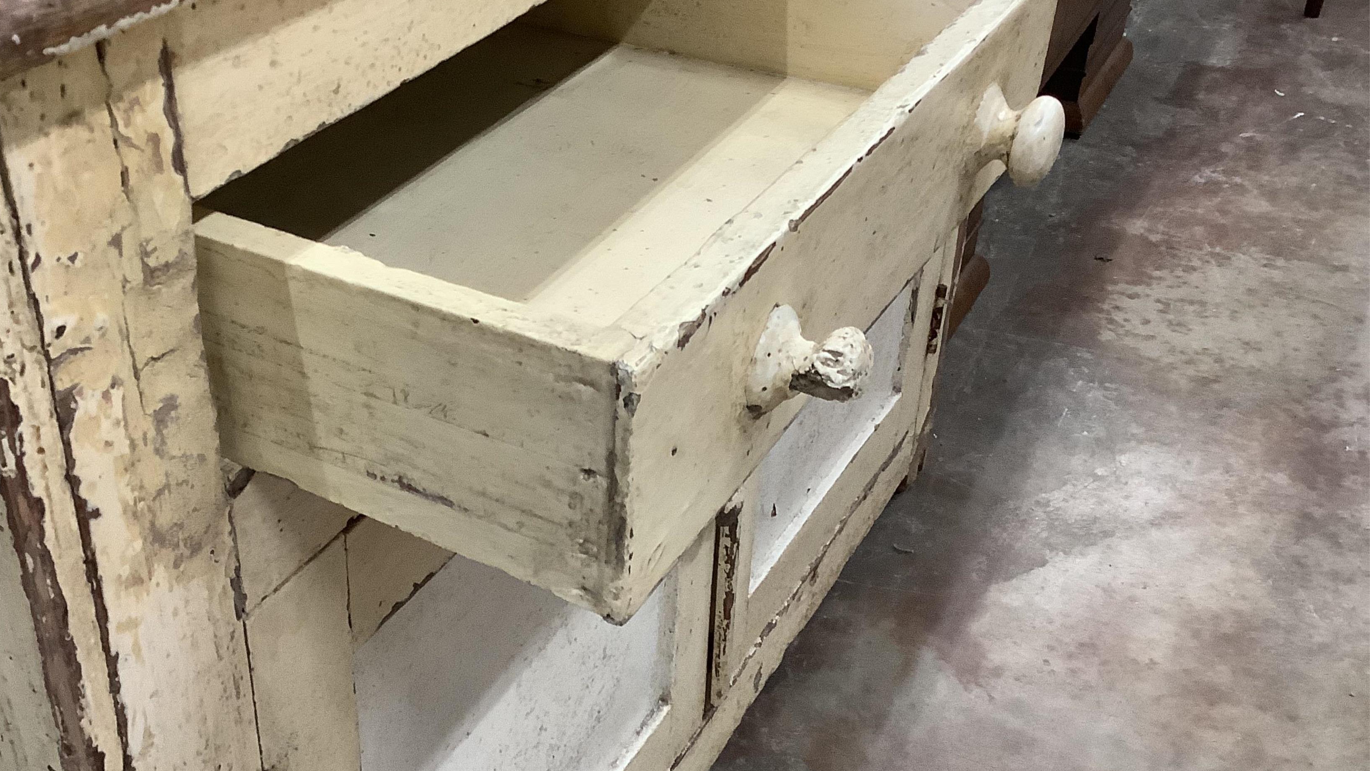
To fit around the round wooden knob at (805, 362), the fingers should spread 44 millimeters.
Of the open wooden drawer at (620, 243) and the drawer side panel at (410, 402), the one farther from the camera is the open wooden drawer.
